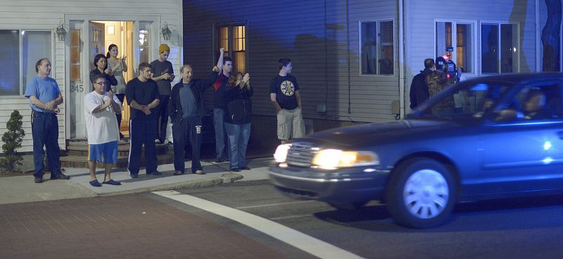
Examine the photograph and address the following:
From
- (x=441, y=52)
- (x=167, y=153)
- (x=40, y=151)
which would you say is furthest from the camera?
(x=441, y=52)

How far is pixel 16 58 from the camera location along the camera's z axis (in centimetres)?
1505

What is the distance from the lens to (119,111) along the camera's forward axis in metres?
12.6

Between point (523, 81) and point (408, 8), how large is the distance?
894 centimetres

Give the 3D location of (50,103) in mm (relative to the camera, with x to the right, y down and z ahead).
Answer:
(-3509, -401, 12898)

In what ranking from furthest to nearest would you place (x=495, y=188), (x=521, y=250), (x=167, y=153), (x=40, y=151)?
(x=167, y=153) → (x=40, y=151) → (x=495, y=188) → (x=521, y=250)

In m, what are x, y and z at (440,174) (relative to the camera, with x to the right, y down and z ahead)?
(1.65, 0.47, 8.78)

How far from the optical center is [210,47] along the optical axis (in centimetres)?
2377

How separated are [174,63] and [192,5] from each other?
885 cm

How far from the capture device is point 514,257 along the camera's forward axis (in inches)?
291

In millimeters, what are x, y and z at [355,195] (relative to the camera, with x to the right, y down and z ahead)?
(742, 664, 8570)

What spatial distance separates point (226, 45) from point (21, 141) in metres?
9.99

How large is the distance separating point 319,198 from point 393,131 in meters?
1.08

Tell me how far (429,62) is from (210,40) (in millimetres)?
9147

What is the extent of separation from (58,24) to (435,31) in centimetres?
814

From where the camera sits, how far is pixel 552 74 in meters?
9.68

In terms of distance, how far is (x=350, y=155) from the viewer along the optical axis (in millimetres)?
8594

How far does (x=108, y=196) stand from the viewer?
39.2 ft

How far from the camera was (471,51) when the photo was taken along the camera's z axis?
19.3m

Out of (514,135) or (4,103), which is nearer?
(514,135)

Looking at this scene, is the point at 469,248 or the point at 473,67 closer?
the point at 469,248

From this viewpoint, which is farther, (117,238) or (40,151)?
(40,151)

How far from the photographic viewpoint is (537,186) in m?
9.23
